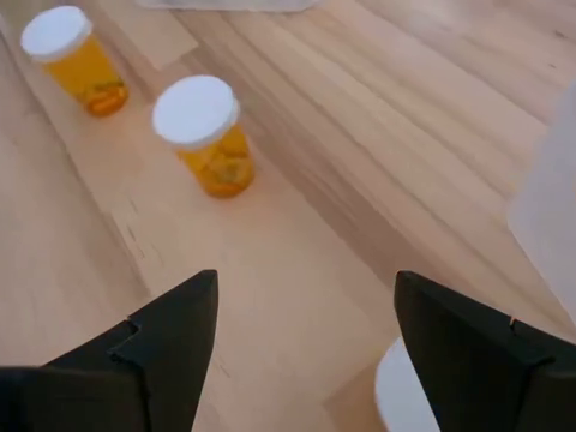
the spot at pixel column 214, row 216 depth: 24.7 cm
depth reading for the spot at pixel column 557, row 141: 23.8 cm
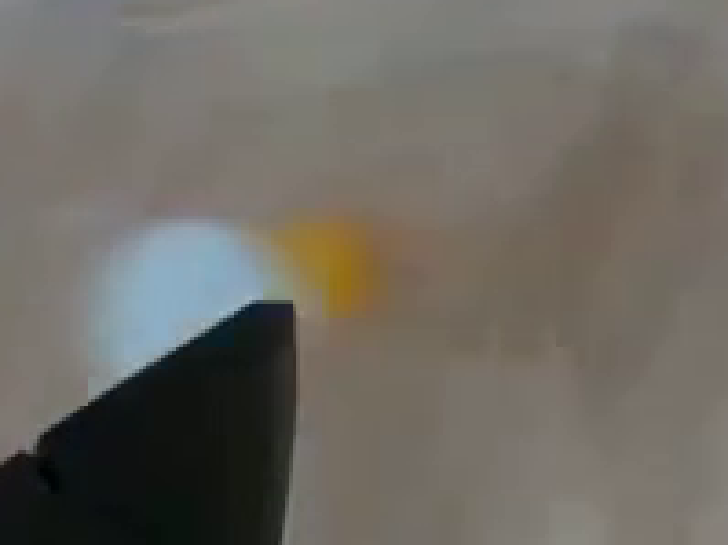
the spot at pixel column 726, row 268 depth: 20.7 cm
depth reading for the spot at pixel column 276, row 341: 10.0 cm
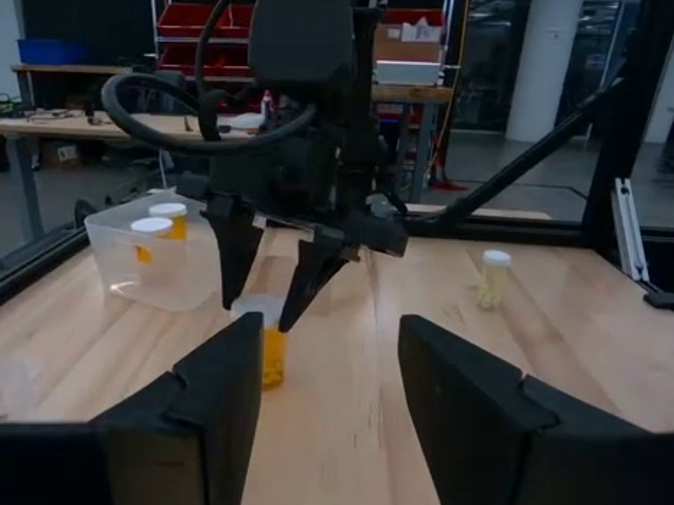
the spot at pixel column 618, row 343 depth: 48.1 cm
depth reading for the spot at pixel column 579, row 187: 419.3 cm
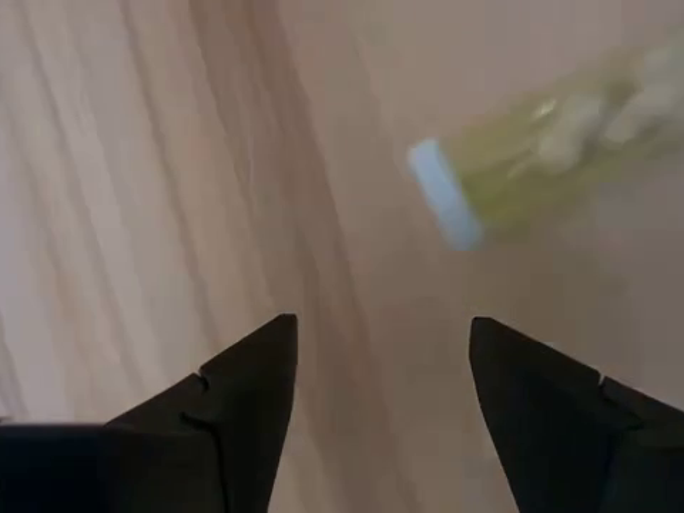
the spot at pixel column 61, row 332 depth: 16.8 cm
depth reading for the spot at pixel column 218, row 255: 14.5 cm
